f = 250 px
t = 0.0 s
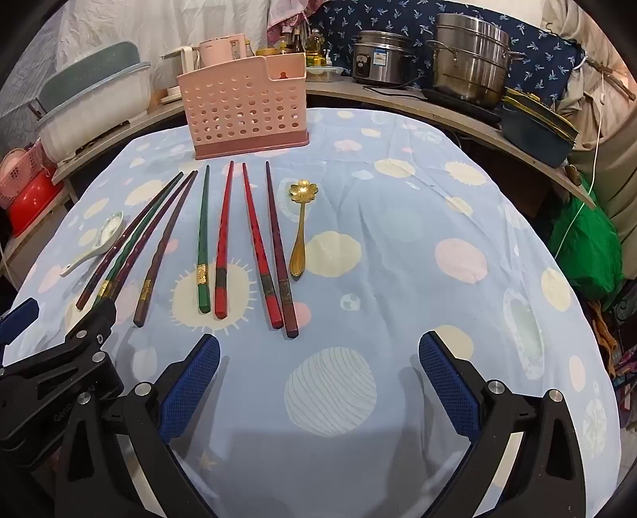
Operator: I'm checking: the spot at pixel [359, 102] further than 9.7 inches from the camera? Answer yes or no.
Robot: yes
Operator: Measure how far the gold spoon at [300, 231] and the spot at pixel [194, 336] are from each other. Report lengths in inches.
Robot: 4.6
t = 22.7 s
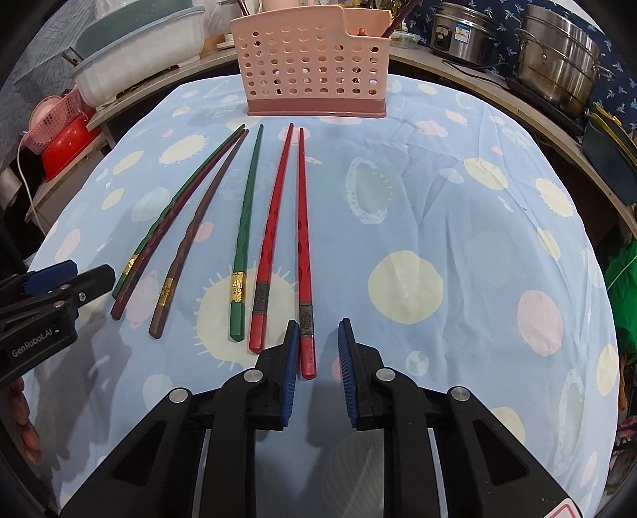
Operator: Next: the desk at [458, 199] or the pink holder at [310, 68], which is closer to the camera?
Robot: desk
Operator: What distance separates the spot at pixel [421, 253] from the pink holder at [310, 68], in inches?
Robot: 9.3
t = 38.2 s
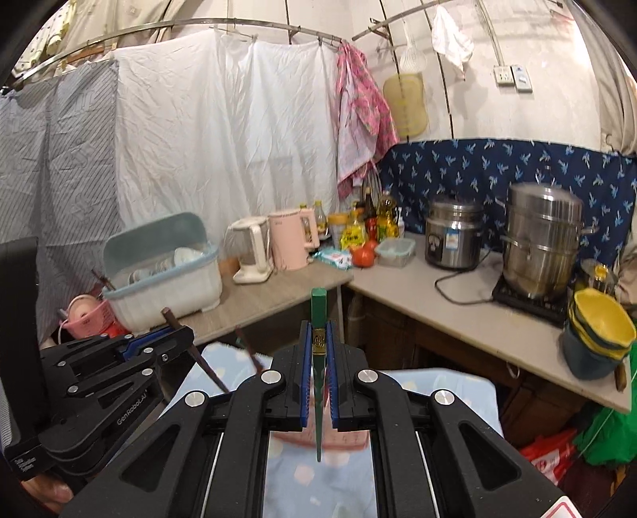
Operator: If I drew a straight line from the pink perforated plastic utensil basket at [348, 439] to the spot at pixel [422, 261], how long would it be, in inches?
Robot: 32.3
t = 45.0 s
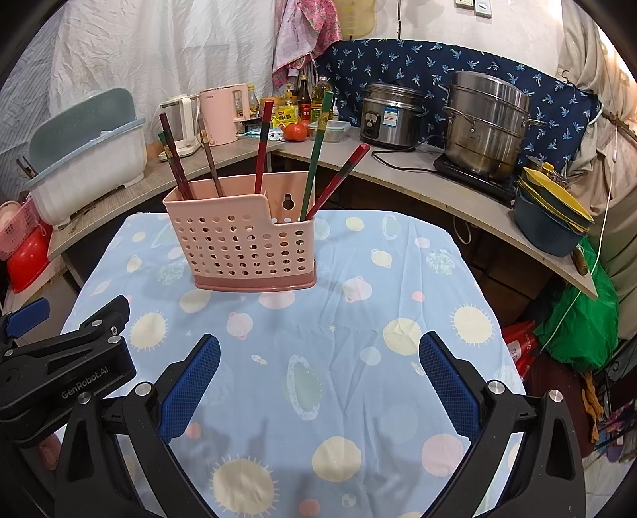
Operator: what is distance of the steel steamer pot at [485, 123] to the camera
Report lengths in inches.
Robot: 18.8
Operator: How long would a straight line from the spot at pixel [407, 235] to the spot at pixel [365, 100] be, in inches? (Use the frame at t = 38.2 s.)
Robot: 30.6
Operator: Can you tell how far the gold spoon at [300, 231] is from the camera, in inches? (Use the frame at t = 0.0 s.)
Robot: 8.0
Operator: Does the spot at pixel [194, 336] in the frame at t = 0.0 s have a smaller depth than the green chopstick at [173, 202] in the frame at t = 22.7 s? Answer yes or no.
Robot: yes
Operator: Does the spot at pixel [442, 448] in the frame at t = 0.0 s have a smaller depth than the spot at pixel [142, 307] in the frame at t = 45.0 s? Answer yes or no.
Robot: yes
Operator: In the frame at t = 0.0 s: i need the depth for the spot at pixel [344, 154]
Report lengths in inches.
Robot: 12.0
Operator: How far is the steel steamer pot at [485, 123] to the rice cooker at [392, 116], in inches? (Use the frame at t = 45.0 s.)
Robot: 14.2
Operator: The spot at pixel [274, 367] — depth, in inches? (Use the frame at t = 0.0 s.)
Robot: 5.0
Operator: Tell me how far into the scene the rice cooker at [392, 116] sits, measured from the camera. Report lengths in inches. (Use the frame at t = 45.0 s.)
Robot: 29.2
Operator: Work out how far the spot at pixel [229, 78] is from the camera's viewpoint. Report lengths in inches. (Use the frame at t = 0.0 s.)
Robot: 9.4
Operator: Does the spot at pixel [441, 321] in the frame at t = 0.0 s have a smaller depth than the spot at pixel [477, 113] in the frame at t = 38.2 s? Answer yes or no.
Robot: yes
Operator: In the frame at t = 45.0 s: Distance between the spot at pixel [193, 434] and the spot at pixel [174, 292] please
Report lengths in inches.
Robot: 8.4
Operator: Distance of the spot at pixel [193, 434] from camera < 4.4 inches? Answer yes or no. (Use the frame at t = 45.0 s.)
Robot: no
